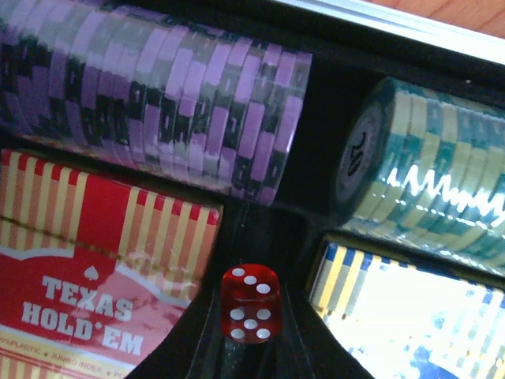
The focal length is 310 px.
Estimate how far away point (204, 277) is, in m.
0.090
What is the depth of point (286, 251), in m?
0.103
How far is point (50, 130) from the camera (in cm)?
6.9
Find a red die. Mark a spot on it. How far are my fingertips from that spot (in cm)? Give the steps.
Where the fingertips would meet: at (251, 302), depth ≈ 9.5 cm
Red die: at (249, 286), depth ≈ 8.3 cm
Forward = object depth - fingertip depth = 8.3 - 9.5 = -1.2 cm
Right of the fingertips ≈ -0.1 cm
Down from the fingertips ≈ -0.9 cm
Total distance = √(forward² + right² + down²) = √((-1.2)² + (-0.1)² + (-0.9)²) = 1.5 cm
